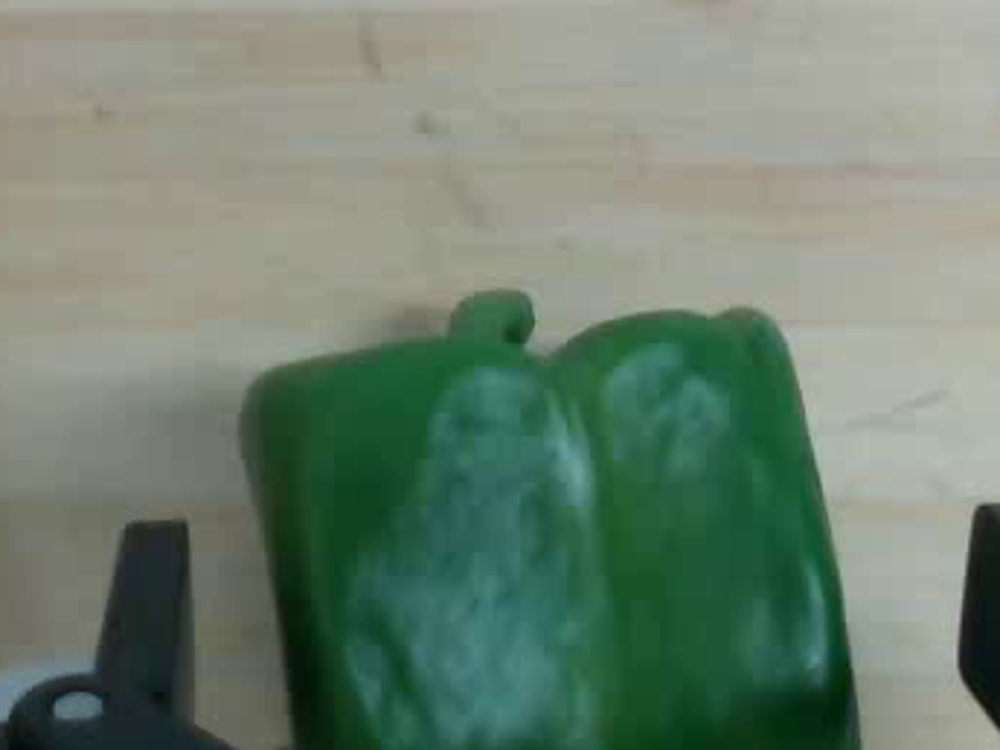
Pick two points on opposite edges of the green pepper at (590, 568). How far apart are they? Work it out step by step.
Real size ≈ 5.9 cm
Endpoints: (276, 600), (829, 545)
Size in the image = sqrt((829 - 276)^2 + (600 - 545)^2) = 556 px
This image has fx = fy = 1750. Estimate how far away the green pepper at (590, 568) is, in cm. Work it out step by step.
Distance from the camera = focal length * real size / size in the image = 1750 * 5.9 / 556 = 18.6 cm
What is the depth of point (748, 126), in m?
0.252
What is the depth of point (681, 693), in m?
0.181
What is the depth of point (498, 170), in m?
0.252
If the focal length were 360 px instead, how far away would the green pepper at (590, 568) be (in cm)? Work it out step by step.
Distance from the camera = focal length * real size / size in the image = 360 * 5.9 / 556 = 3.8 cm
